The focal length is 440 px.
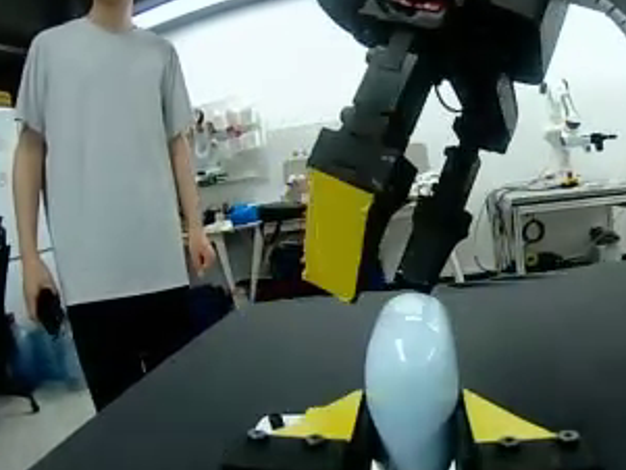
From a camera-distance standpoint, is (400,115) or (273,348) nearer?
(400,115)

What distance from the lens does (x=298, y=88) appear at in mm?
3191

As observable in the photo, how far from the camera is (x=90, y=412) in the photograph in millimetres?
2030

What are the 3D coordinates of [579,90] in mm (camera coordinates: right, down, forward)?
(1790, -1025, 2507)

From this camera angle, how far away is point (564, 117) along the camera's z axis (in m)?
2.322

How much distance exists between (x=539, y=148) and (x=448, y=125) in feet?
2.155

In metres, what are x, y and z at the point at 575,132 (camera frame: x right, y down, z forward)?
(1.541, -0.632, 2.237)

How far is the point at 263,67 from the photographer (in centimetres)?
325.6

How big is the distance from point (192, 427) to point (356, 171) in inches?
12.50

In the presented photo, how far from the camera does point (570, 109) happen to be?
2309 mm

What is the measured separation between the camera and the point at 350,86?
308.3cm

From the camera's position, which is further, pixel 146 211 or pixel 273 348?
pixel 146 211

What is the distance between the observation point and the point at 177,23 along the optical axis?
11.310 feet

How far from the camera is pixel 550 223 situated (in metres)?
2.633

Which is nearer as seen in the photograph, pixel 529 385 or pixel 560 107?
pixel 529 385

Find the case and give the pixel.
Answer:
(410, 358)

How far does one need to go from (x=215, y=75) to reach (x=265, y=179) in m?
0.983

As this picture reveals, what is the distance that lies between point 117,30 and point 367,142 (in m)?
1.025
